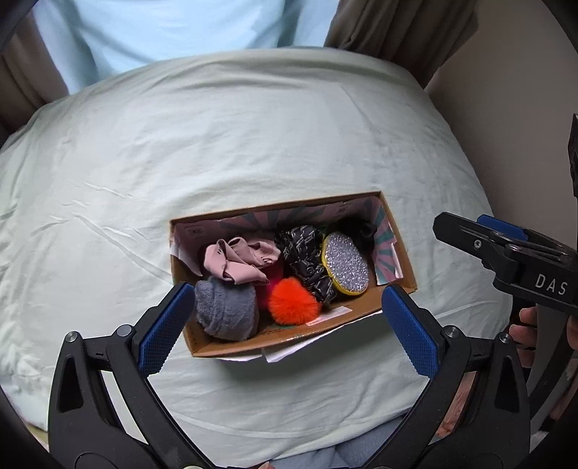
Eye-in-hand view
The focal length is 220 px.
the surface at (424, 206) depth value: 17 inches
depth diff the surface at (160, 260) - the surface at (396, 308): 8 inches
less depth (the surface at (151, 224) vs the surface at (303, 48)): The surface at (151, 224)
